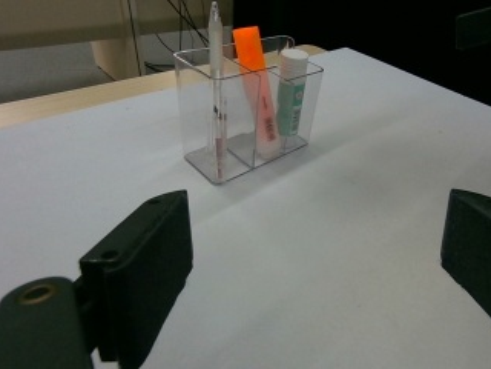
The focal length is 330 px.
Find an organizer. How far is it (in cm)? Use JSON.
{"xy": [252, 103], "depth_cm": 27.4}
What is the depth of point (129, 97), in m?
0.408
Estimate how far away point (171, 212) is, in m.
0.083
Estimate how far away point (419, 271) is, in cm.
25.8
